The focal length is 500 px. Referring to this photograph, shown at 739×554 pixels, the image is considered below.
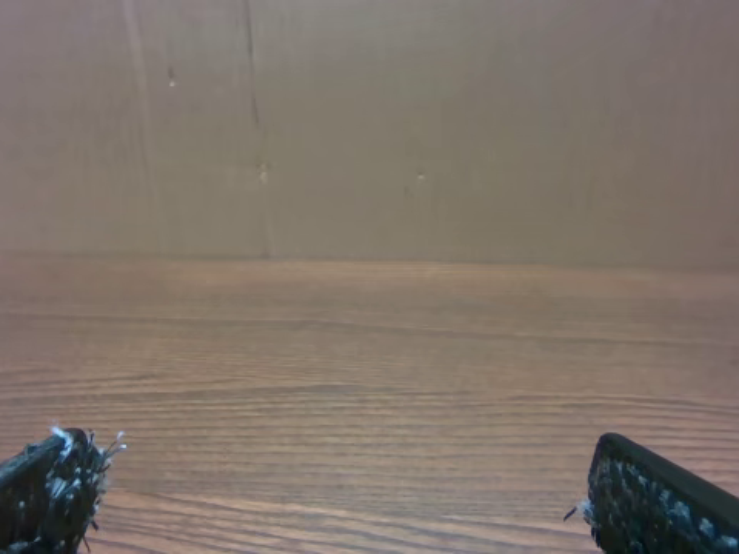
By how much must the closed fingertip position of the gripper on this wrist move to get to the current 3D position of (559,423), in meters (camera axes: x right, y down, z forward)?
(0.142, 0.073, 0.274)

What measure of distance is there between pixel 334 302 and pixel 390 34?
11.52 inches

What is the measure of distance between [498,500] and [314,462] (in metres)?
0.119

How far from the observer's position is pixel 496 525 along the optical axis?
0.291m

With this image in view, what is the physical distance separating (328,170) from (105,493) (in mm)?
409

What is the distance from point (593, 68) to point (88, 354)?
58.0 cm

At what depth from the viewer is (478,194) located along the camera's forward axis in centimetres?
59.6

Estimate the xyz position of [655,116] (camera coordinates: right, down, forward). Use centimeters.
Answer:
(30.7, -17.3, 54.6)

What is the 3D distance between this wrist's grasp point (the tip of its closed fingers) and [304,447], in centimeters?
26.9

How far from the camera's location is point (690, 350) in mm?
453

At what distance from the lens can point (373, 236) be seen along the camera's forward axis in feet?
2.055

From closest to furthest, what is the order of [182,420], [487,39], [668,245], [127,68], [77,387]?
[182,420], [77,387], [487,39], [127,68], [668,245]

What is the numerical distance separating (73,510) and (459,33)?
1.820 ft

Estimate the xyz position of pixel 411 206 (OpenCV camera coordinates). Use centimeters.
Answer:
(5.1, -8.5, 60.8)

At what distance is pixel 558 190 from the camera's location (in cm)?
58.6

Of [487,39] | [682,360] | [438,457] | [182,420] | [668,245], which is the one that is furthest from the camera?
[668,245]

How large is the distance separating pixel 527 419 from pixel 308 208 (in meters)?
0.365

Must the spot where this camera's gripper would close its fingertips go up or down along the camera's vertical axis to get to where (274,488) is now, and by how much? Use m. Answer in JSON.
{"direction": "down", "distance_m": 0.100}

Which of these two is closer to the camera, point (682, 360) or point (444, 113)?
point (682, 360)

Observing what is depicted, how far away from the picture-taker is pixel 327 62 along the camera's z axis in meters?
0.548

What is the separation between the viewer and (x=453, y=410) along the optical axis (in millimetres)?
382

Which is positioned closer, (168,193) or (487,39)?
(487,39)

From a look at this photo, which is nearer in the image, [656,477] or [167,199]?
[656,477]

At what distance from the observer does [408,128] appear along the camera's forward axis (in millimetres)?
571

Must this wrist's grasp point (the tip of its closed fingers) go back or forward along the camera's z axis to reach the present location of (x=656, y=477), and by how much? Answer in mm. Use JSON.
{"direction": "back", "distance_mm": 17}

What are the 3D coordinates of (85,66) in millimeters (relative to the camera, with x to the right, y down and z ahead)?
(-332, -246, 566)

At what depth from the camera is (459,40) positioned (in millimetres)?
530
